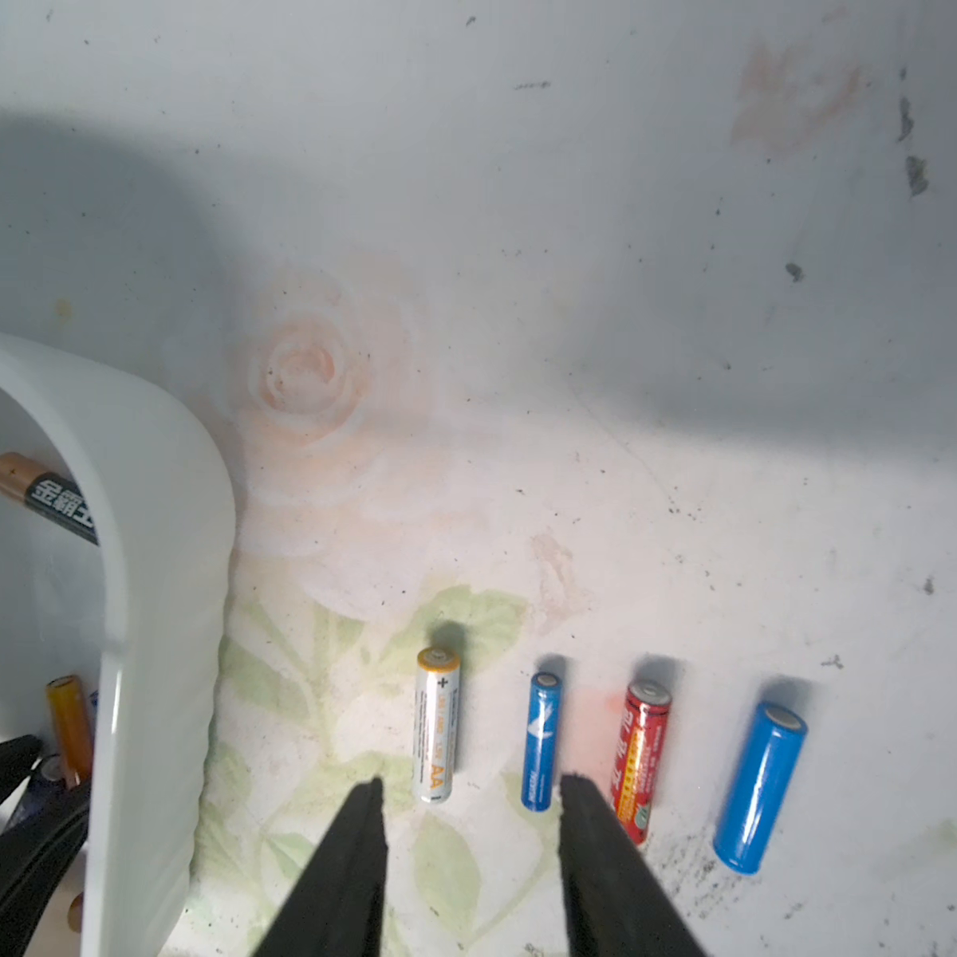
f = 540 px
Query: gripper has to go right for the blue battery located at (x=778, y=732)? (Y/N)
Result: Y
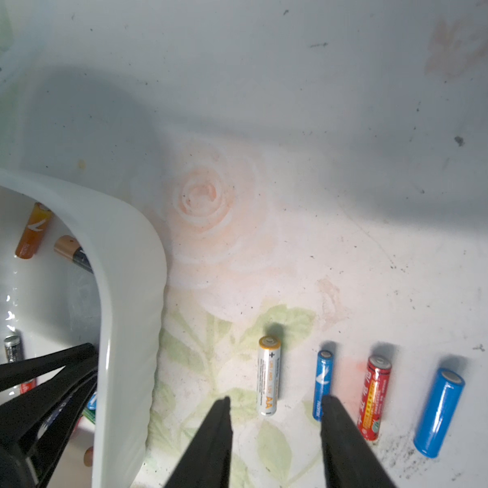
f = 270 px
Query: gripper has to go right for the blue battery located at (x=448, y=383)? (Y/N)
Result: Y
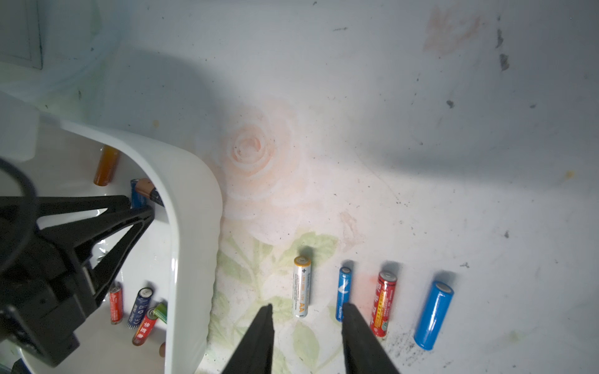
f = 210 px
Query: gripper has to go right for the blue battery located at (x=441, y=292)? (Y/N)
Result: Y
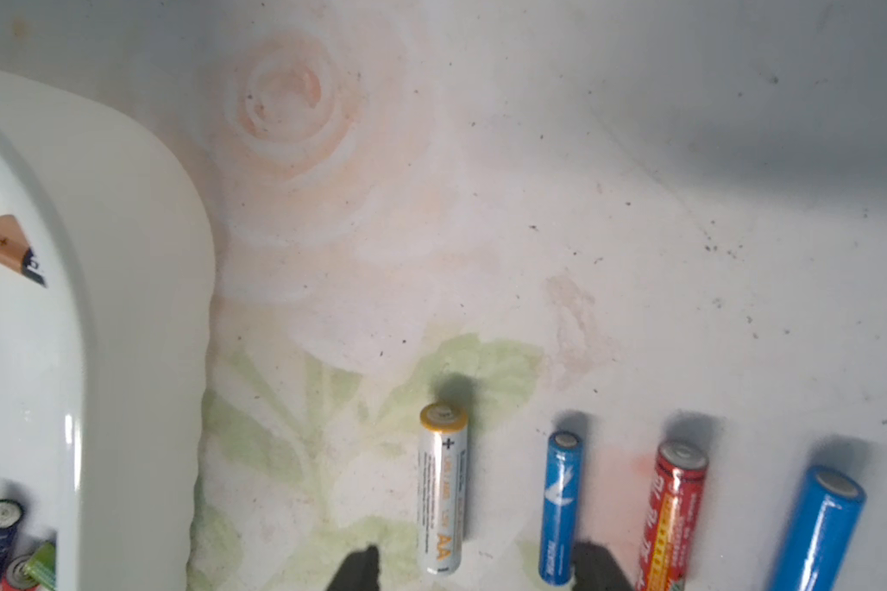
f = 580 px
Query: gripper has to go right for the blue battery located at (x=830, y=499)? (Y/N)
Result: Y
